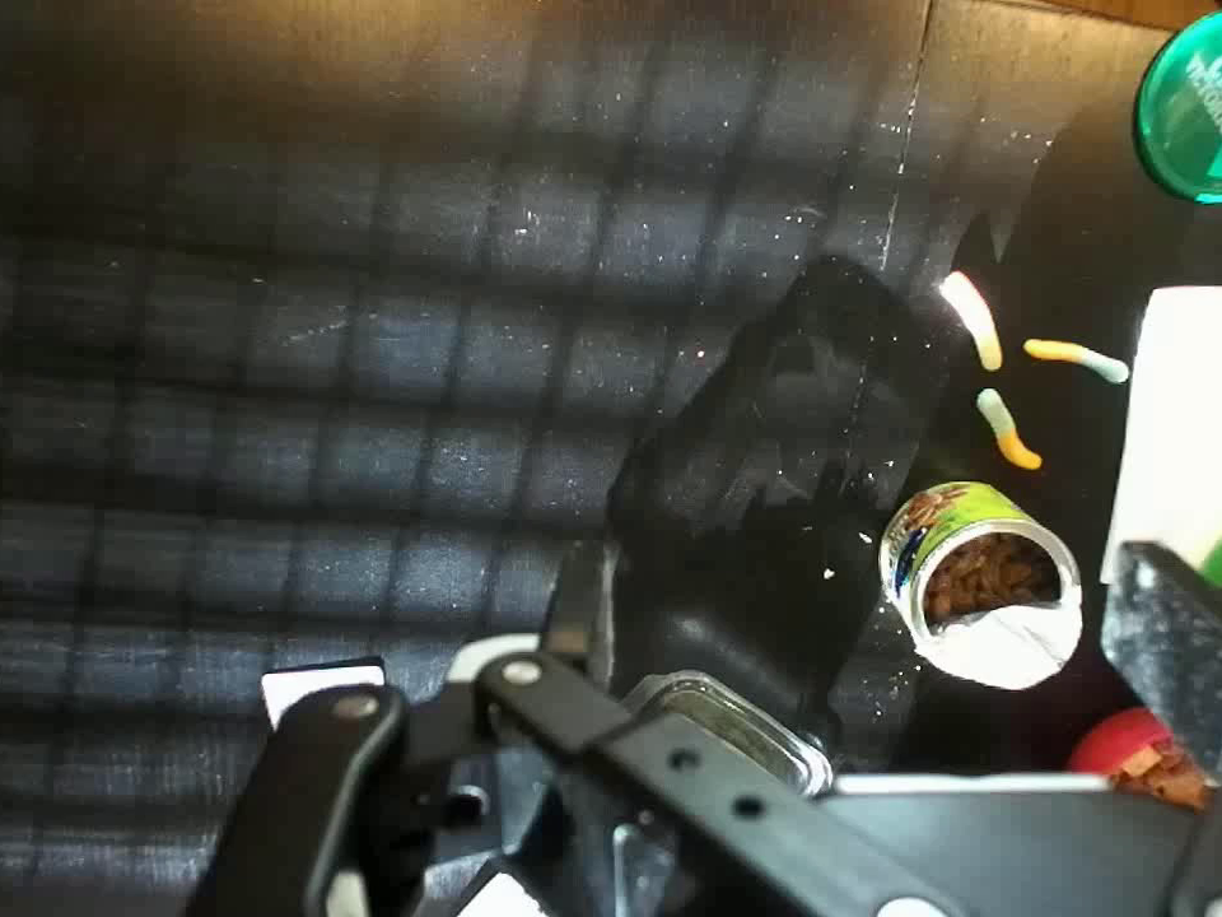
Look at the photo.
Query: Let's figure out how wide the opened can is.
Result: Approximately 4.3 inches.
Query: depth from camera for the opened can
Result: The opened can sits about 18.1 inches away.
Query: What distance separates the dark table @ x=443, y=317 from the camera?
Result: Approximately 18.3 inches.
